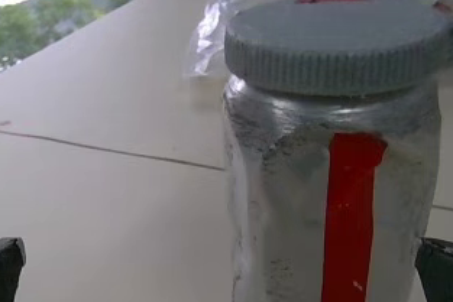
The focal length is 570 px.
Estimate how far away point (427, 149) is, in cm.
9.9
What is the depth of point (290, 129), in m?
0.103
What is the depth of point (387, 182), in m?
0.099
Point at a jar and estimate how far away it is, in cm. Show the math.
Pixel: (333, 227)
Endpoints: (231, 201), (430, 206)
Size in pixels = sqrt((430 - 231)^2 + (206 - 201)^2) = 199 px
Physical size: about 3.9 cm
Distance = focal length * physical size / size in pixels = 570 * 3.9 / 199 = 11.2 cm
